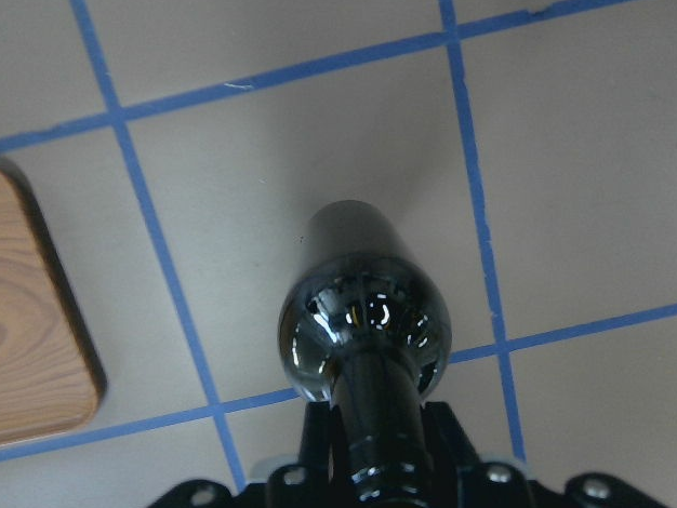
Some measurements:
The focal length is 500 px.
**For the log: distance between pixel 649,371 and pixel 42,412, in inches? Round it.**
About 20 inches

**distance camera pixel 42,412
Measure in inches. Round it.**
About 16 inches

**Camera-to-pixel 649,371 range, in inches? Round it.**
About 16 inches

**Tell me whether pixel 401,112 is closer to the camera than pixel 188,492. Return a boolean.**
False

